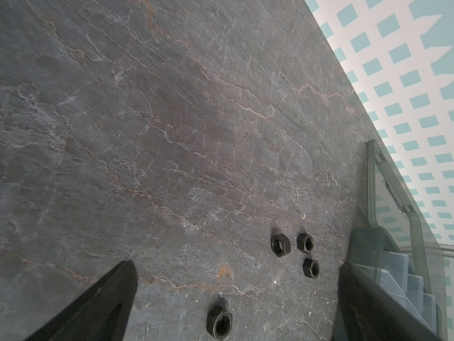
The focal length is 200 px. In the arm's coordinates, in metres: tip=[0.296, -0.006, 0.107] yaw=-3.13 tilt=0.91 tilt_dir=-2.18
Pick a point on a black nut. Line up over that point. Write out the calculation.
Black nut: pixel (219, 319)
Spot straight below the gripper: (161, 245)
Offset right in the picture ≈ 0.051 m
Offset up in the picture ≈ -0.061 m
Picture right, in the arm's axes = (cos(yaw), sin(yaw)) = (cos(-3.13), sin(-3.13)) = (-1.000, -0.012)
Picture up, in the arm's axes = (-sin(yaw), cos(yaw)) = (0.012, -1.000)
Move = offset right × picture right + offset up × picture up = 0.051 × (-1.000, -0.012) + (-0.061) × (0.012, -1.000) = (-0.052, 0.060) m
Goal = tip + move = (0.296, -0.006) + (-0.052, 0.060) = (0.244, 0.054) m
Length of the move = √((-0.052)² + 0.060²) = 0.079 m
Lined up before the move (within 0.02 m)? 0.079 ≥ 0.02, so no
